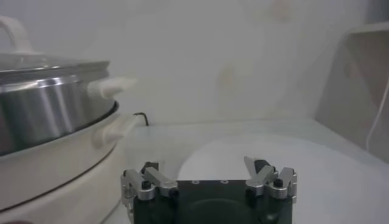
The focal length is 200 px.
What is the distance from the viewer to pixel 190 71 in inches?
24.11

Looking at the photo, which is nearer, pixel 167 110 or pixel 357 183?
pixel 357 183

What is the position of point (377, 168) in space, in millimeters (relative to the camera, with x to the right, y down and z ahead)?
(339, 99, 371)

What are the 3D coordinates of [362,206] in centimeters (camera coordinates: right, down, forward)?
(23.9, 12.9, 28.4)

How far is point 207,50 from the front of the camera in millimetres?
592

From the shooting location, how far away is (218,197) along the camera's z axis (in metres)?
0.147

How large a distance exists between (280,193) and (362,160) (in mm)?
379

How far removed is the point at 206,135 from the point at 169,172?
18.4cm

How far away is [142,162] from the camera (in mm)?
446

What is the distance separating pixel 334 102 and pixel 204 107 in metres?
0.415

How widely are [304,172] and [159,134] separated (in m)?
0.379

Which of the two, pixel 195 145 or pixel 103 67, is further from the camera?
pixel 195 145

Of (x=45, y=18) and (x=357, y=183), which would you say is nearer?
(x=357, y=183)

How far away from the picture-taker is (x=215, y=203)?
0.456ft

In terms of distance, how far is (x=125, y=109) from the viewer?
2.162ft

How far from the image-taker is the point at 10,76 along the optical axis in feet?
0.590

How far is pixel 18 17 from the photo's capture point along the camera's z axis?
59.5 cm
